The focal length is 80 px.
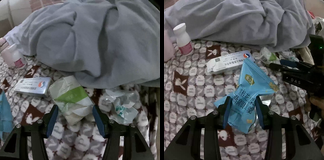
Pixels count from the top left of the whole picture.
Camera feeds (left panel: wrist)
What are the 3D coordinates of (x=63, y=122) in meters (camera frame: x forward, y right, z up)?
(0.115, -0.028, -0.073)

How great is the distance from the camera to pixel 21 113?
0.123m

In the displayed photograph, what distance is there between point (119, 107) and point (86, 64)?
0.081 metres

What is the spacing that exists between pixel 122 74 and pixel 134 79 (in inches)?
0.73

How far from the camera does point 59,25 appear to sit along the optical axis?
0.109 m

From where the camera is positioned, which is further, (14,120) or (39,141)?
(14,120)

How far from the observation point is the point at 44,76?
194 millimetres

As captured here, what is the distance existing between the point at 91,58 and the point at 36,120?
0.151 metres

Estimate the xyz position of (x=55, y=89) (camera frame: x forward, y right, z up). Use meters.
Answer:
(0.124, -0.041, -0.016)

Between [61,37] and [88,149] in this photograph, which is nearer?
[88,149]

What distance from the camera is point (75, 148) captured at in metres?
0.085

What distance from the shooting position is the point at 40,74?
199mm

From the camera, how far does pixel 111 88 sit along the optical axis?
115 millimetres

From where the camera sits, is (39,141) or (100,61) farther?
(100,61)

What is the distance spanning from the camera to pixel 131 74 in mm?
84

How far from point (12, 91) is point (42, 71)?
0.123 metres

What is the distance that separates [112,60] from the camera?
0.099 meters
